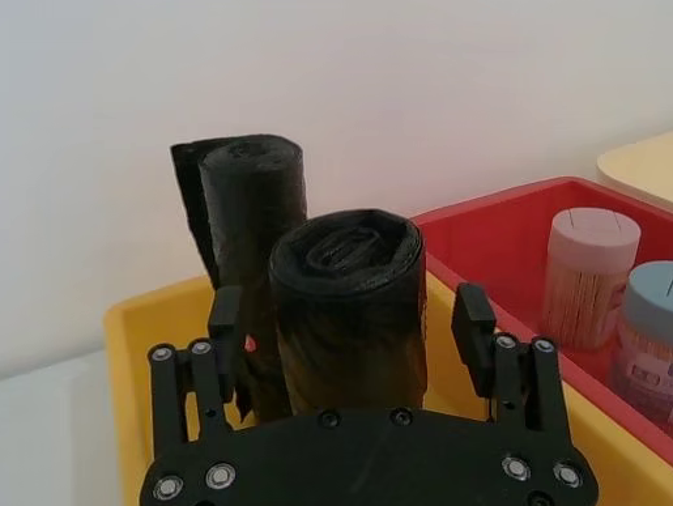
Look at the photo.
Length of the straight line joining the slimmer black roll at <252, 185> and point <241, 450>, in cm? Roughly 12.3 cm.
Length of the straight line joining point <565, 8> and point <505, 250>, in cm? Roughly 22.3 cm.
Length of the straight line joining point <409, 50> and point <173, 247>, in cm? Roughly 23.2 cm.
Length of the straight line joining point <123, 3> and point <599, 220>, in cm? Roughly 31.5 cm.
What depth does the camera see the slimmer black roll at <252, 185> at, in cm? Roughly 20.7 cm.
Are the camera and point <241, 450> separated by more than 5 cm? Yep.
